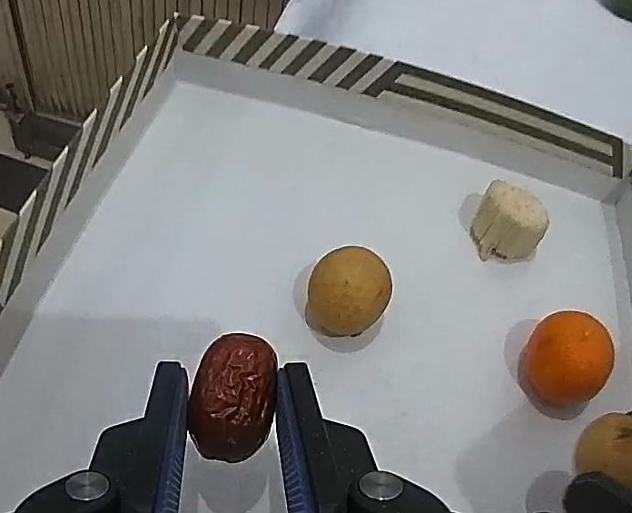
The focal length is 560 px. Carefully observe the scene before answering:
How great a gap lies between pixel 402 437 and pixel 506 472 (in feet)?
0.12

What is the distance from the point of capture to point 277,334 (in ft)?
0.59

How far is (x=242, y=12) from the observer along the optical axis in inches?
32.51

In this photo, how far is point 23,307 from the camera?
0.517 ft

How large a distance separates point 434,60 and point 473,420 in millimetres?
202

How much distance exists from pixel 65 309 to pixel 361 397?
100mm

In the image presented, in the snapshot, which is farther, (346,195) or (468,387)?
(346,195)

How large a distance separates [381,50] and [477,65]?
57 mm

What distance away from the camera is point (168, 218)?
199 millimetres

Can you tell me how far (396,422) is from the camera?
0.17 meters

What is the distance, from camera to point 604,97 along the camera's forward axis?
12.19 inches

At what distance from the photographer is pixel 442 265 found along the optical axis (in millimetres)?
208

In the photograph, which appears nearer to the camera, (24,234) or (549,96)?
(24,234)

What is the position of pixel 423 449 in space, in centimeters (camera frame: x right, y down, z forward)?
(3.5, 5.9, 16.5)

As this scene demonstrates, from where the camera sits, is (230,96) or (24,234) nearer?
(24,234)

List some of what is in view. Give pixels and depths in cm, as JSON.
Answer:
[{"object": "wrinkled red date", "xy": [233, 398], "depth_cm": 11.4}, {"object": "striped tray", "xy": [499, 104], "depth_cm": 22.5}]

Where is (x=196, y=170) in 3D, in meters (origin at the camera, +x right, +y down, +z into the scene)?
(-0.047, -0.034, 0.215)

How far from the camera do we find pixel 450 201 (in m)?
0.23
